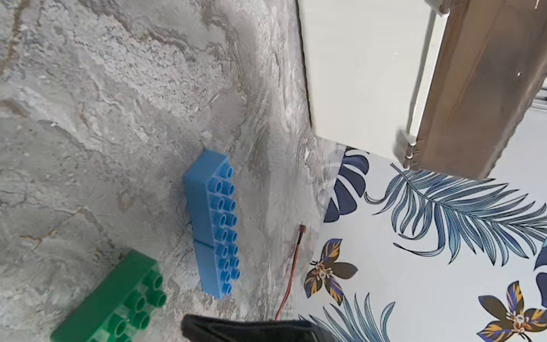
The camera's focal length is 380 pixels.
Of pixel x=272, y=3 and pixel x=346, y=284, the more distant from the viewpoint is pixel x=346, y=284.
Of pixel x=15, y=8 and pixel x=499, y=194, the one nearer the lens is pixel x=15, y=8.
Of pixel x=210, y=25 and pixel x=370, y=311, the lower depth value goes to pixel x=210, y=25.
